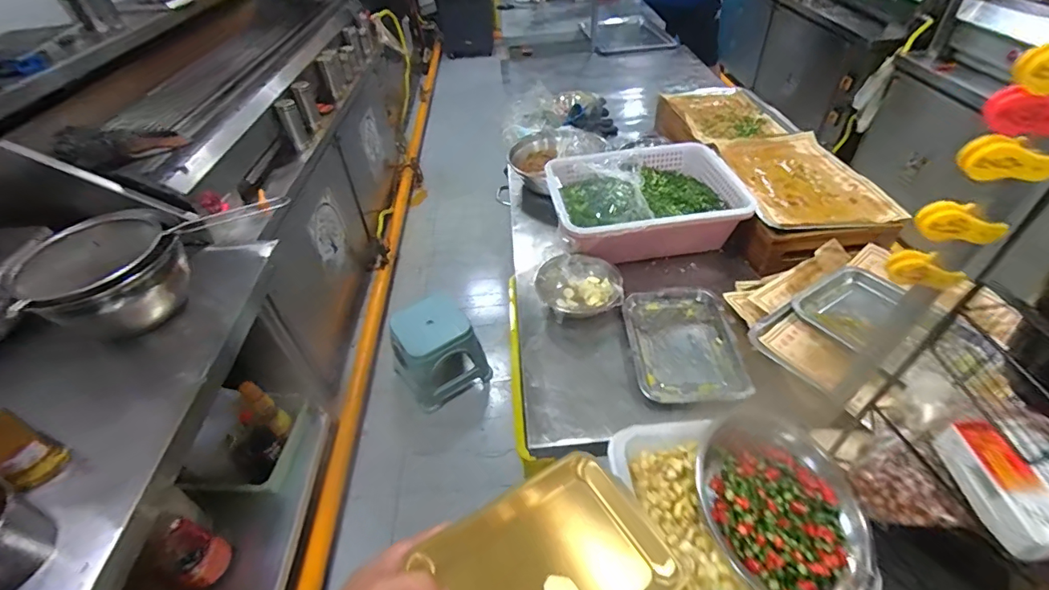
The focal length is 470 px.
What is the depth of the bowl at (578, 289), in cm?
91.4
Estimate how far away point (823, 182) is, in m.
1.004
